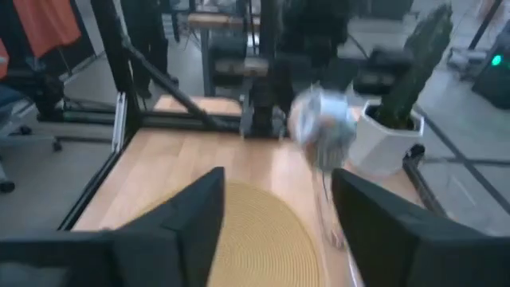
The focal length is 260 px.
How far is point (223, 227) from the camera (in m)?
0.49
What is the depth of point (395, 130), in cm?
56.3
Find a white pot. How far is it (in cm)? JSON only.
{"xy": [381, 144], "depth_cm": 55.4}
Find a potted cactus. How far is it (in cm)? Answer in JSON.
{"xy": [390, 124], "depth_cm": 56.2}
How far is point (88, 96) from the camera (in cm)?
254.3
